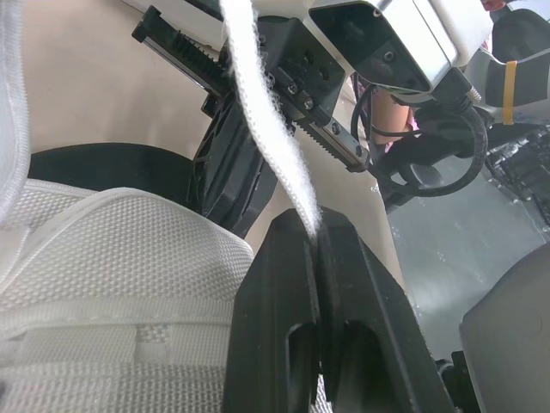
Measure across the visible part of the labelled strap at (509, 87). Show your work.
Real size ≈ 5.1 cm
Endpoints: (507, 124), (511, 61)
Size in pixels = √((511 − 507)² + (124 − 61)²) = 63 px
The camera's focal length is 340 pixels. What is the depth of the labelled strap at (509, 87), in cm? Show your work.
Distance = focal length × real size ÷ size in pixels = 340 × 5.1 ÷ 63 = 27.5 cm
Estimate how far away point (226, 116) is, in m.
0.136
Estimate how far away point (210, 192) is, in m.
0.119
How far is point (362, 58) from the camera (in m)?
0.121
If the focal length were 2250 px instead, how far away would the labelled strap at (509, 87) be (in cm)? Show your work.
Distance = focal length × real size ÷ size in pixels = 2250 × 5.1 ÷ 63 = 182.1 cm
